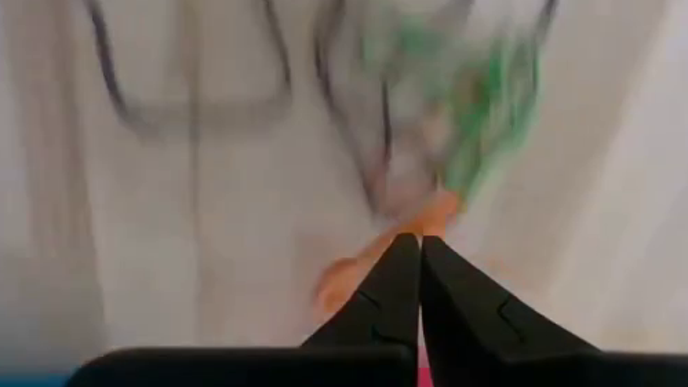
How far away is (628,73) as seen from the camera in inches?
7.33

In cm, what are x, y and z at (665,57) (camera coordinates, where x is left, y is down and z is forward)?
(-14.1, -6.0, 18.3)

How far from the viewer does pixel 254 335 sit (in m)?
0.254

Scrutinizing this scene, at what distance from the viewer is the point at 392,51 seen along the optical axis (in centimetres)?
18.1

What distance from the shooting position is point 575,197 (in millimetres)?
216

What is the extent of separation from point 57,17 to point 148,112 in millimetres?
46

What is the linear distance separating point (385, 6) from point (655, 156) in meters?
0.151

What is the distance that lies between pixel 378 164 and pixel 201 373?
0.172 m

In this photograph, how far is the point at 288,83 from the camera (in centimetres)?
18.7

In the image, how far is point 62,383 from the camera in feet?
0.854

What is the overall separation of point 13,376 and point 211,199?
0.162 metres

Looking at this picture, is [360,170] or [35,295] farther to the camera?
[35,295]

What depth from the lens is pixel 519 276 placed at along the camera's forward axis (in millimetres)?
239

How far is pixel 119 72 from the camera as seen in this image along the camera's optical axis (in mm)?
184

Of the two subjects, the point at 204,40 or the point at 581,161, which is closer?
the point at 204,40

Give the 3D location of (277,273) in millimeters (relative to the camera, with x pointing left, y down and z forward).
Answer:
(33, 41, 234)

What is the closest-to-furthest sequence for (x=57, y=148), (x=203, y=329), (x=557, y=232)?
1. (x=57, y=148)
2. (x=557, y=232)
3. (x=203, y=329)

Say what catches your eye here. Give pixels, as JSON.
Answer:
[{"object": "orange rubber band", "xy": [339, 284]}]
